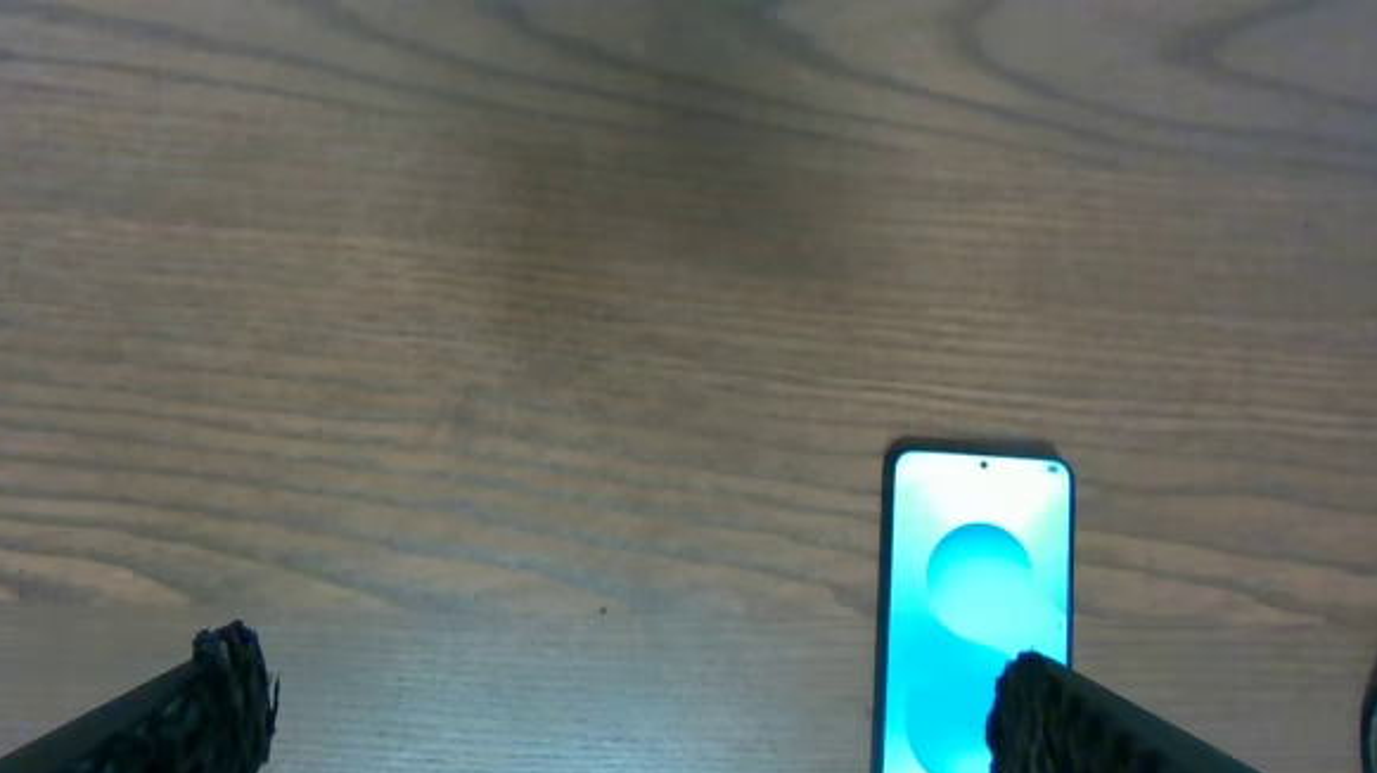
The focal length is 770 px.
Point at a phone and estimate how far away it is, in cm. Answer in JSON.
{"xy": [975, 546], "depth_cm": 29.7}
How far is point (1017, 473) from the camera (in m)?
0.302
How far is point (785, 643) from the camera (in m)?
0.296
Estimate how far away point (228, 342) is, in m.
0.289
